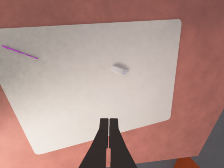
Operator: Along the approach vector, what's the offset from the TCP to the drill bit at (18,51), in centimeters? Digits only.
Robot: 11.9
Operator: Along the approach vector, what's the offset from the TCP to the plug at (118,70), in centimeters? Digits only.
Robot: 14.0
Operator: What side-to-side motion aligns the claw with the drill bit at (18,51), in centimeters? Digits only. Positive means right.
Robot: -17.0
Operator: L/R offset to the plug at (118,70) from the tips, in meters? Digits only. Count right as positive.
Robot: 0.020
